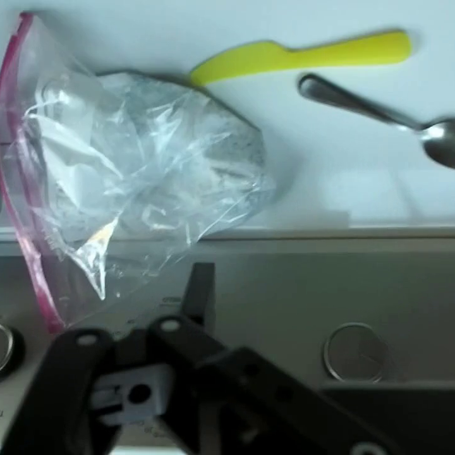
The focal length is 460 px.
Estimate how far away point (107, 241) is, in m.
0.408
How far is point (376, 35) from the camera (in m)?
0.351
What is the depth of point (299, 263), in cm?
42.0
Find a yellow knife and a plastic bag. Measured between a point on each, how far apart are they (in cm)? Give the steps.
Yellow knife: pixel (382, 48), depth ≈ 35.4 cm
Plastic bag: pixel (129, 163), depth ≈ 36.1 cm
Gap across the image ≈ 21.3 cm
Depth gap = 36.1 − 35.4 = 0.7 cm
Distance = √(gap across the image² + depth gap²) = √(21.3² + 0.7²) = 21.3 cm
